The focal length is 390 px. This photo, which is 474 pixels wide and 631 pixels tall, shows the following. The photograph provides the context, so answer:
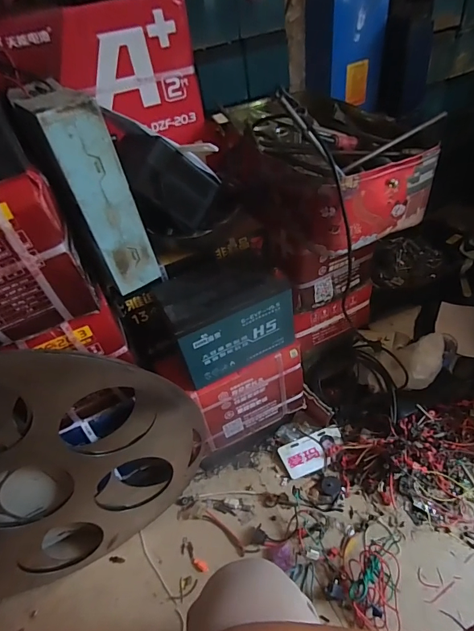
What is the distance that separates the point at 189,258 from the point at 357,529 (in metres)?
0.665

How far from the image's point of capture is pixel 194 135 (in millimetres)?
778

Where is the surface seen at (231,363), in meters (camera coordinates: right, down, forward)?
(-0.009, 0.092, 0.723)

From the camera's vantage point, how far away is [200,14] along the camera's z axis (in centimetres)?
71.5

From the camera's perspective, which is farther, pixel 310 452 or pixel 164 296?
pixel 310 452

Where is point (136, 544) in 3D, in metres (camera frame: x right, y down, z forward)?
(-0.223, 0.512, 0.834)

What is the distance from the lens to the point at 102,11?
634 millimetres

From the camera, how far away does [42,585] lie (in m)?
0.806

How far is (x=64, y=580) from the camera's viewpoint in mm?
808

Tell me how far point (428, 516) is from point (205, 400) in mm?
544

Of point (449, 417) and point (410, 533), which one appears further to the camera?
point (449, 417)

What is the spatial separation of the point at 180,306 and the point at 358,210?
313 mm

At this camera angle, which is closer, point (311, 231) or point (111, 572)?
point (311, 231)

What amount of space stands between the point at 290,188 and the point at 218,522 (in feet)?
2.337

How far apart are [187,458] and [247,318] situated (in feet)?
1.156

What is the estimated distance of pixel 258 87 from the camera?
81.2cm

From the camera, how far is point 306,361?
3.003ft

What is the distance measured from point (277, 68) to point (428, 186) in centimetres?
40.5

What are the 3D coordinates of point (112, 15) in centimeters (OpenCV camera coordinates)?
(-18.5, -45.1, 64.2)

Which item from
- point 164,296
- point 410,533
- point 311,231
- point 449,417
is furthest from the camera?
point 449,417

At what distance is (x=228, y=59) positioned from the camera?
0.772m

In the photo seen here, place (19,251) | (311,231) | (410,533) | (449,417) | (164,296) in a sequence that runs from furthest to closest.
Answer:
(449,417), (410,533), (164,296), (311,231), (19,251)

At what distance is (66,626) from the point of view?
741 mm
